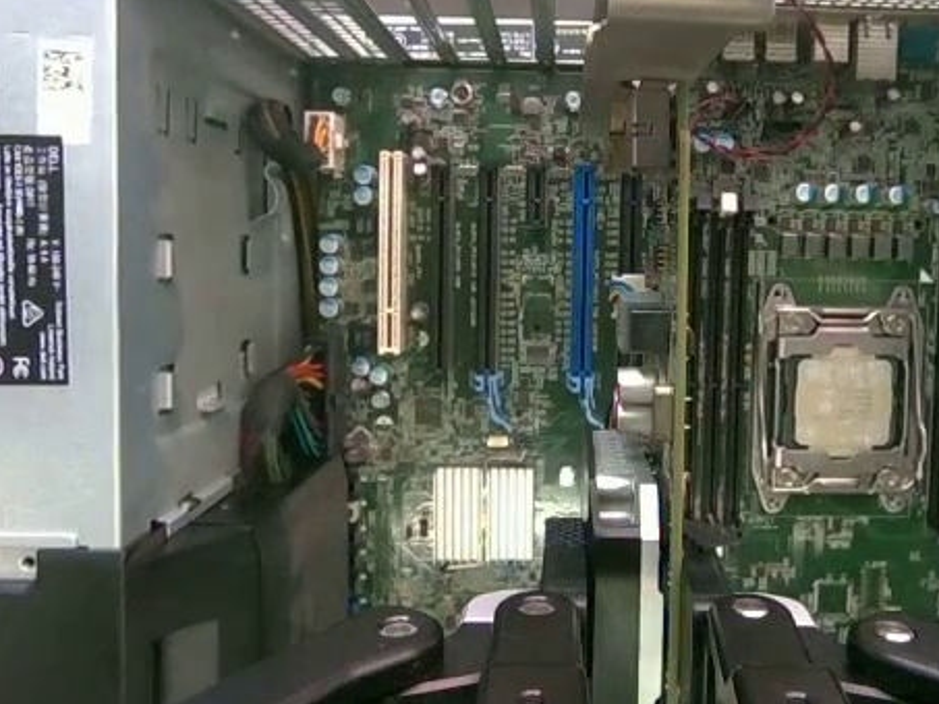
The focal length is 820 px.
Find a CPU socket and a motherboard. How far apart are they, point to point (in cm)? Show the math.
CPU socket: pixel (838, 398), depth ~ 35.8 cm
Motherboard: pixel (502, 268), depth ~ 35.6 cm
Difference across the image ~ 15.8 cm
Depth difference = 35.8 - 35.6 = 0.2 cm
Total distance = sqrt(difference across the image**2 + depth difference**2) = sqrt(15.8**2 + 0.2**2) = 15.8 cm
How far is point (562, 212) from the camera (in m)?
0.356
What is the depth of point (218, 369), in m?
0.275
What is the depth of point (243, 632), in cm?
24.3
